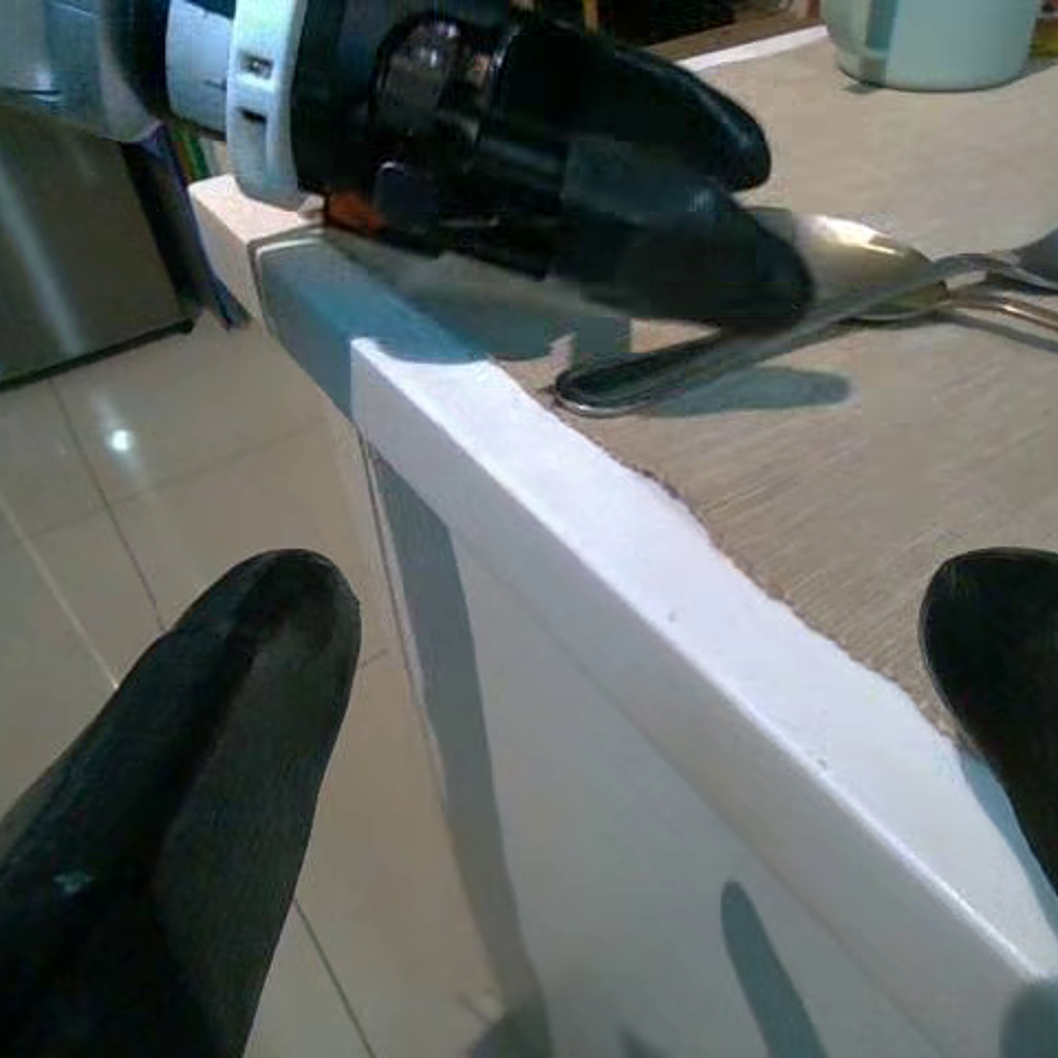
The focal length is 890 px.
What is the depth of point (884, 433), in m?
0.184
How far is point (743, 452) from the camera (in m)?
0.181
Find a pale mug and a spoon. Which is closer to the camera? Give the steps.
Pale mug: pixel (924, 45), depth ≈ 35.0 cm
Spoon: pixel (851, 258), depth ≈ 23.3 cm
Depths: 23.3 < 35.0
Closer: spoon
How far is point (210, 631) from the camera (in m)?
0.076
